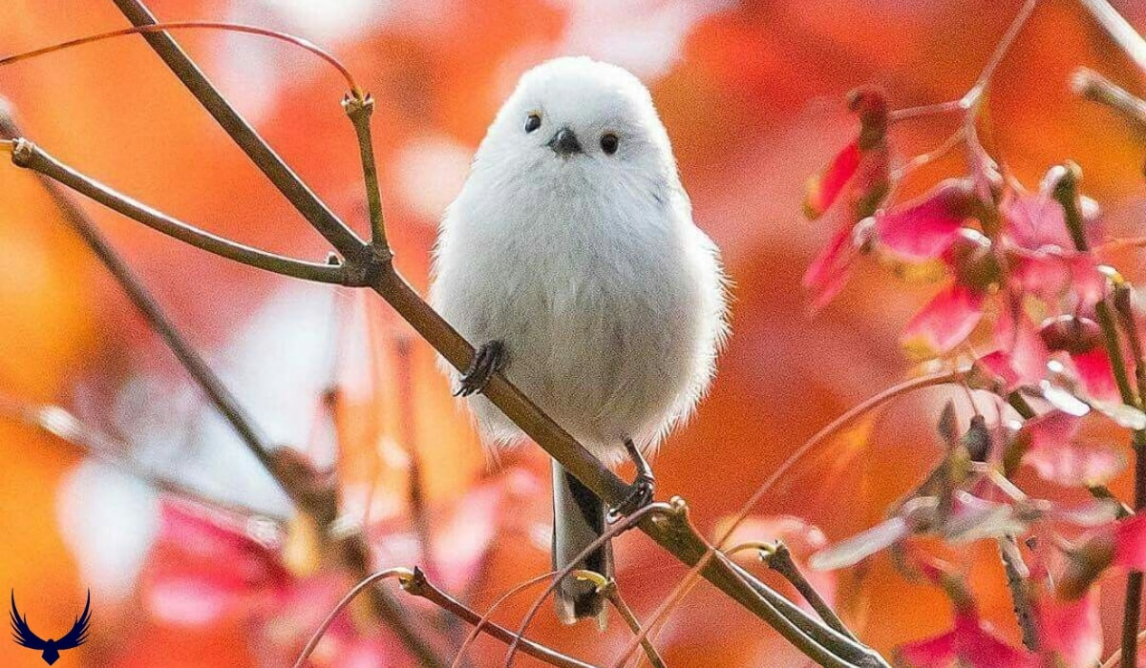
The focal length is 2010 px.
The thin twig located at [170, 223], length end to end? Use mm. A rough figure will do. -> 60 mm, roughly.
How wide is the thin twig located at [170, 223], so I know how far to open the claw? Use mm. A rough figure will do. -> About 3 mm.
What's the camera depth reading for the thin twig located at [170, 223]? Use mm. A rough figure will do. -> It's about 339 mm away.
